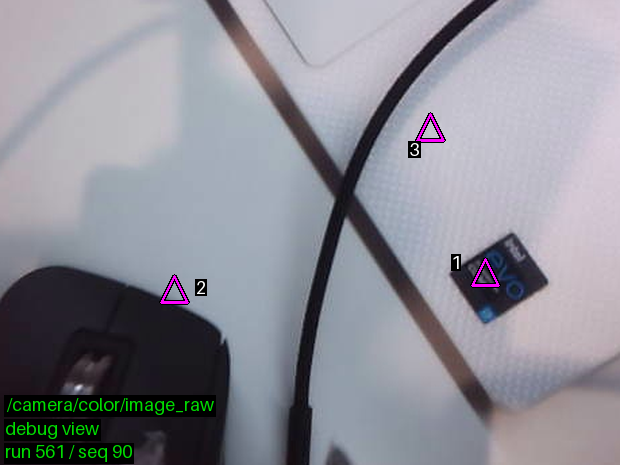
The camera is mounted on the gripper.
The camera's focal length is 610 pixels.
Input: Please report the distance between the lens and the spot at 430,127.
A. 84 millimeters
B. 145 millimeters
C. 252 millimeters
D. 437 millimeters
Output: B. 145 millimeters
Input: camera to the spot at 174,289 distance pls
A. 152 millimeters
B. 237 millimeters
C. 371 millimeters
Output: A. 152 millimeters
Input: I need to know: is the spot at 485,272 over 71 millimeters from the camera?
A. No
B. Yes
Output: B. Yes
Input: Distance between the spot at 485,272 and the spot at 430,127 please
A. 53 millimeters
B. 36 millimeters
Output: B. 36 millimeters
